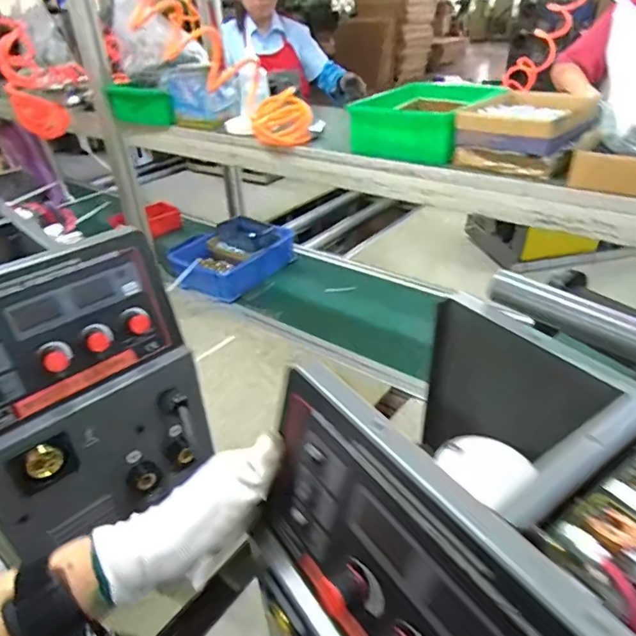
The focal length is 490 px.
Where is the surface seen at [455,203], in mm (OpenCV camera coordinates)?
(205, -171, 733)

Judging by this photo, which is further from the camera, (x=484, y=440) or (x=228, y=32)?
(x=228, y=32)

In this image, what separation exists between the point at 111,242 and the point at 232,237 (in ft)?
2.886

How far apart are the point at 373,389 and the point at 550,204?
0.457m

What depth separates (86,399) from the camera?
1.691ft

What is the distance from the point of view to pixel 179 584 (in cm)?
61.8

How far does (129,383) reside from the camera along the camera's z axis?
1.775 ft

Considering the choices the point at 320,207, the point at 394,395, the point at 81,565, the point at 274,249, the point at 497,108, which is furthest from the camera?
the point at 320,207

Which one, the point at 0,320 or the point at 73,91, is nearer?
the point at 0,320

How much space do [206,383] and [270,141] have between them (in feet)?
1.532

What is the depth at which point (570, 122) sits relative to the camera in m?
0.601

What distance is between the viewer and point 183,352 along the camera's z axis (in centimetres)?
57.5

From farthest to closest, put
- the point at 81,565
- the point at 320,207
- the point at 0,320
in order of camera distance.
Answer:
the point at 320,207 > the point at 0,320 > the point at 81,565

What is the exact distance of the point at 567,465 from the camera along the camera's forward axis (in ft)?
0.798

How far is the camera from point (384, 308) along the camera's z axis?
1227 millimetres

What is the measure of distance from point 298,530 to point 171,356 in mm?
296

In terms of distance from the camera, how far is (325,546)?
1.029 ft

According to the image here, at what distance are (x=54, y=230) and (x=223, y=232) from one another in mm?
803

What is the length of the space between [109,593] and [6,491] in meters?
0.244

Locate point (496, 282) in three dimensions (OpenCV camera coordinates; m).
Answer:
(0.129, -0.026, 0.356)

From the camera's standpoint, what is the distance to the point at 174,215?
1691 millimetres

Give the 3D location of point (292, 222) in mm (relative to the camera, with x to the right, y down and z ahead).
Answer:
(-95, -347, 1798)

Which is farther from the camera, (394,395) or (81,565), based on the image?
(394,395)
